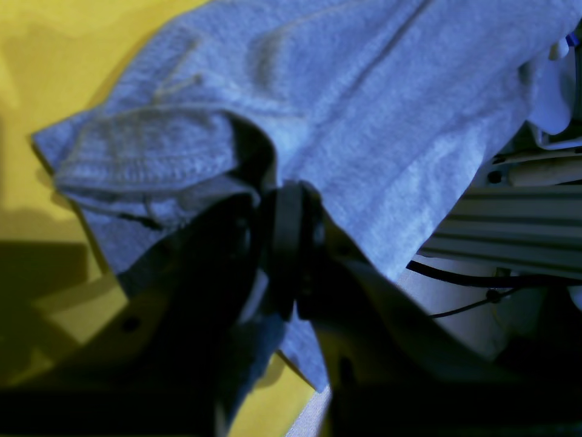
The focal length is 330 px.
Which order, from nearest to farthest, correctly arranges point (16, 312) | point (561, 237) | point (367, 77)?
1. point (16, 312)
2. point (367, 77)
3. point (561, 237)

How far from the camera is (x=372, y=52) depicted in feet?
0.640

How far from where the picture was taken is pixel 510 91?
0.284 metres

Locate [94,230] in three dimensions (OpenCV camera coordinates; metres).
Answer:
(-0.078, 0.005, 0.125)

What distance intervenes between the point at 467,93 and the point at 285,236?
211mm

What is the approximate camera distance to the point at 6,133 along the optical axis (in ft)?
0.370

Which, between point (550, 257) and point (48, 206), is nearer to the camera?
point (48, 206)

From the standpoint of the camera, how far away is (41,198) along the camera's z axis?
0.120m

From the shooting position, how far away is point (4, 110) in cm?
11.2

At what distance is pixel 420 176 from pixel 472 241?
148 millimetres

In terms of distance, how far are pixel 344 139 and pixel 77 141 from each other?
13.1 centimetres

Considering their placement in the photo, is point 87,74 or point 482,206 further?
point 482,206

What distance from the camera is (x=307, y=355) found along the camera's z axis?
0.190 m

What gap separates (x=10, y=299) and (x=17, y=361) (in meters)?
0.025

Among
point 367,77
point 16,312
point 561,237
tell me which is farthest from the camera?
point 561,237

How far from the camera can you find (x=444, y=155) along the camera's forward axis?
0.250m

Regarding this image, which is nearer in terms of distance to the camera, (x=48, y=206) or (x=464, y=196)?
(x=48, y=206)

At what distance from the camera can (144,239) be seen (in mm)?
129

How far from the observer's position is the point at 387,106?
20.5 centimetres

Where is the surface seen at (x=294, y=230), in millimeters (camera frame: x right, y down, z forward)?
(1, 4, 98)

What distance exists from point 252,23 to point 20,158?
0.370 feet

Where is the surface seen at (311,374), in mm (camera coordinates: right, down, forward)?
(12, 91, 192)

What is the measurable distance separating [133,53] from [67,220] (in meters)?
0.073
